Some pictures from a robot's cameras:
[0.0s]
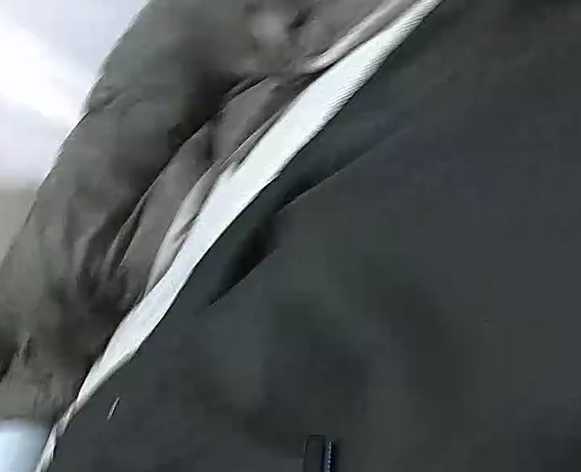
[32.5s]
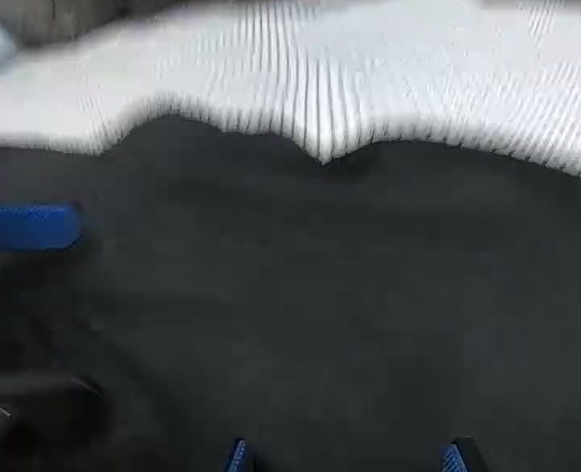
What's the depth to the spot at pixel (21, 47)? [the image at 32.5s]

0.663 meters

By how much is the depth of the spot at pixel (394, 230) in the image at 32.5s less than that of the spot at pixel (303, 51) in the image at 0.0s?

0.526 meters

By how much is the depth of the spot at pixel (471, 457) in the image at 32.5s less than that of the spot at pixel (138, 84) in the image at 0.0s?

0.770 meters

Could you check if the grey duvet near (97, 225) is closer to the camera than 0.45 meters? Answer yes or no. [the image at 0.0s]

No

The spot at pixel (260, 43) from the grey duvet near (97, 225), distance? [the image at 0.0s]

0.401 meters

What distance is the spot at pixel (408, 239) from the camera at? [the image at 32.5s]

0.179 meters

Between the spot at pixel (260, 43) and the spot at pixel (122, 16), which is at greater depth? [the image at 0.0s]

The spot at pixel (122, 16)

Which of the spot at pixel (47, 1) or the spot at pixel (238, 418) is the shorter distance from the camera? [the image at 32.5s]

The spot at pixel (238, 418)

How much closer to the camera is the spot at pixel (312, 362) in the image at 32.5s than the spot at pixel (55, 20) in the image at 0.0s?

1.513 meters

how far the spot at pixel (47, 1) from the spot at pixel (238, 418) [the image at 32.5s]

0.717 meters

